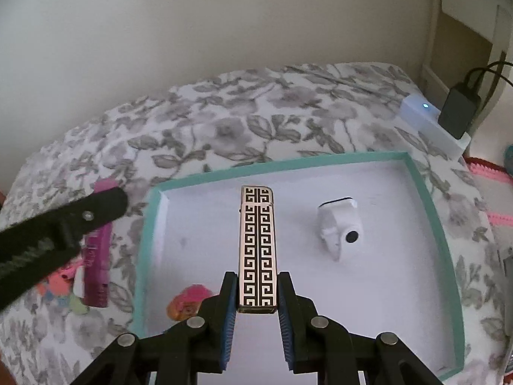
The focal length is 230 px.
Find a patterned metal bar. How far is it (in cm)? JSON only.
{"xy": [257, 223], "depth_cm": 13.3}
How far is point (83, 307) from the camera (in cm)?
21.6
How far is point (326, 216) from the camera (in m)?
0.18
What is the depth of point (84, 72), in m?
0.38
